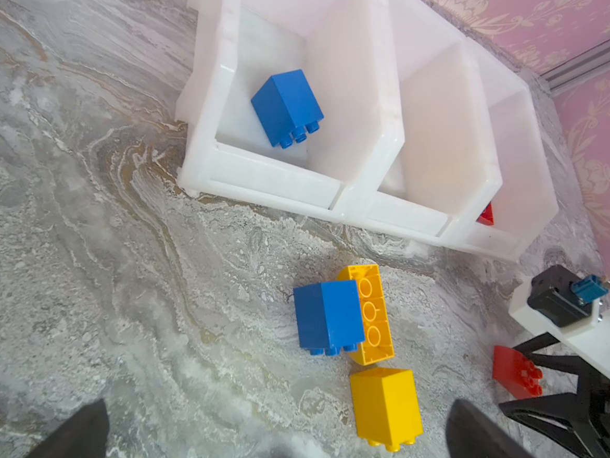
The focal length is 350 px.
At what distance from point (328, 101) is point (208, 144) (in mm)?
127

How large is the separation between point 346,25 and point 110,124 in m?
0.186

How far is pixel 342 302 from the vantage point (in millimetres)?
234

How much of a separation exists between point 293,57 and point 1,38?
206 mm

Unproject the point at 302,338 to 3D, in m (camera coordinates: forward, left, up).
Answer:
(0.241, 0.003, -0.069)

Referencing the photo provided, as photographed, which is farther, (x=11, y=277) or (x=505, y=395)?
(x=505, y=395)

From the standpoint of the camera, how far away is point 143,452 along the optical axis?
17.3 centimetres

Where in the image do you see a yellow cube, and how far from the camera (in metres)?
(388,407), 0.237 metres

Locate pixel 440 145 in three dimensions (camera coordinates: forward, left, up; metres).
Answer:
(0.333, -0.123, 0.073)

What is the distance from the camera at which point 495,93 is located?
0.401m

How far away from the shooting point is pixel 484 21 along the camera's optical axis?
612mm

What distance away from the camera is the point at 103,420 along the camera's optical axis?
0.092m

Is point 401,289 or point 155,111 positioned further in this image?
point 401,289

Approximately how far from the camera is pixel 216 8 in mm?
180

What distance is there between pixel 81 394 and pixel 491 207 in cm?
40.3

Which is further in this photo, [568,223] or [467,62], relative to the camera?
[568,223]

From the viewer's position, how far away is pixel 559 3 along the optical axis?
1.955 feet

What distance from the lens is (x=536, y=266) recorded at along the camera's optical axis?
1.632ft
